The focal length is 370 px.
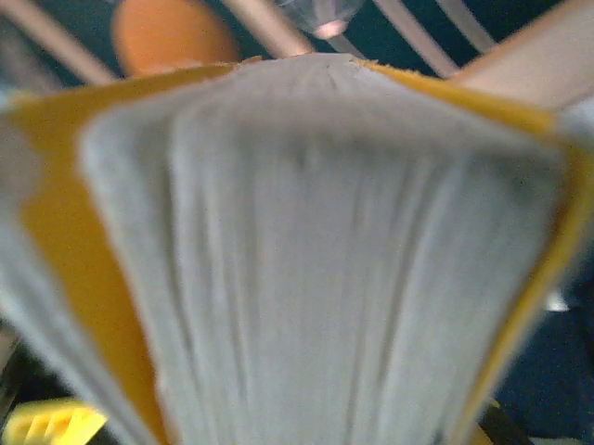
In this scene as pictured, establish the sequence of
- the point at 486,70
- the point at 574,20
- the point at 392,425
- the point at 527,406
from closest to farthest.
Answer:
1. the point at 392,425
2. the point at 527,406
3. the point at 574,20
4. the point at 486,70

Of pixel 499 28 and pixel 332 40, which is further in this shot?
pixel 332 40

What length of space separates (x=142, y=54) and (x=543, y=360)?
0.684m

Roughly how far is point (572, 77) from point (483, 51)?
0.120 metres

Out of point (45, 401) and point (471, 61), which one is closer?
point (45, 401)

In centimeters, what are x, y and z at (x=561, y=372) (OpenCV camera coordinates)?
(17.4, 9.6, 23.8)

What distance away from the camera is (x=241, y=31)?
57.7cm

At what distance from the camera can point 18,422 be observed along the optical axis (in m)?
0.206

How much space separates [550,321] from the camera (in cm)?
26.8

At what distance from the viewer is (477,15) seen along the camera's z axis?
1.540 ft

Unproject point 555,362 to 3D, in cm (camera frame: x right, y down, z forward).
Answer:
(17.4, 9.1, 24.5)

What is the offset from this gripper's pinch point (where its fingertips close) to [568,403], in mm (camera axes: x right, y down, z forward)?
(165, 74, 130)

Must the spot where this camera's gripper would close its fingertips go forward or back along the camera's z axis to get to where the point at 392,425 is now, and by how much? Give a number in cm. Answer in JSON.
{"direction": "back", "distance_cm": 3.6}

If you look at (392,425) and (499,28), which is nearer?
(392,425)

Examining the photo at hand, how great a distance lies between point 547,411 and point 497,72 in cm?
45.1

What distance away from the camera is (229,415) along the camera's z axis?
5.8cm

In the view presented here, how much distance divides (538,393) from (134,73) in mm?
725

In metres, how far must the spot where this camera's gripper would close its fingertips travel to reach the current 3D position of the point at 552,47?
0.565

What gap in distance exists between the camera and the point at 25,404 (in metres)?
0.238

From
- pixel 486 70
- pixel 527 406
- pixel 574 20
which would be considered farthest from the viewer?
pixel 486 70

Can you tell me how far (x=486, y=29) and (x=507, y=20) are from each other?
2.4 cm

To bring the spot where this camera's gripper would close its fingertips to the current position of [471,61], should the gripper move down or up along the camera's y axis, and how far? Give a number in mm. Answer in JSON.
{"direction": "up", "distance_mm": 265}

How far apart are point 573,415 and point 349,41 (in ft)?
1.675

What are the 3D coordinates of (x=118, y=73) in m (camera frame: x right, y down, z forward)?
(-0.331, -0.283, 0.673)

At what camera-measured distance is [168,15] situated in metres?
0.564

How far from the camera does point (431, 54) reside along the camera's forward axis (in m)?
0.517

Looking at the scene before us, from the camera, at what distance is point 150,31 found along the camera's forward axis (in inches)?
22.95
